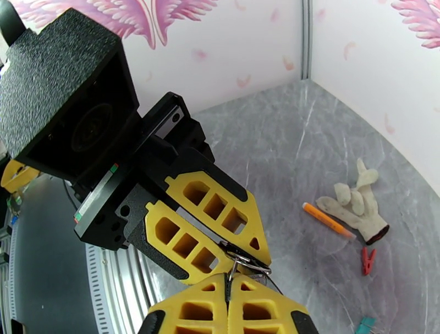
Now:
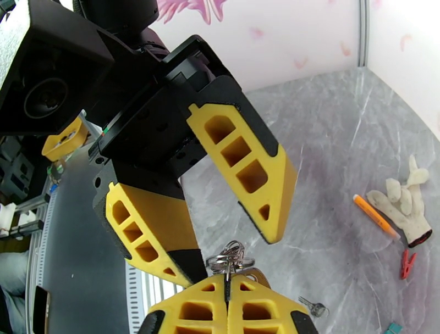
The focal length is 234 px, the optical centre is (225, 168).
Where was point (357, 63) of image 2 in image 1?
[300, 76]
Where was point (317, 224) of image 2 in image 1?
[269, 235]
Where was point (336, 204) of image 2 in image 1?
[286, 214]
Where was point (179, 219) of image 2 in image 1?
moved
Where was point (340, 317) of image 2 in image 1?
hidden
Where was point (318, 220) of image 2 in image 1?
[270, 231]
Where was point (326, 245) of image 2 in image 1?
[281, 254]
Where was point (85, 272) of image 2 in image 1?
[54, 302]
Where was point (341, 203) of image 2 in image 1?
[291, 212]
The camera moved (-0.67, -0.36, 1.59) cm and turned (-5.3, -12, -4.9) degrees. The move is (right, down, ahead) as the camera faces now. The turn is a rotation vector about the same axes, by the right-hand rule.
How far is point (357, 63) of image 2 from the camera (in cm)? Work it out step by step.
In image 1: (300, 76)
Lens distortion: too large to triangulate
Depth: about 72.5 cm
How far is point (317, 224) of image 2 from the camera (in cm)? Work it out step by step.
In image 1: (269, 235)
Lens distortion: too large to triangulate
Depth: about 39.7 cm
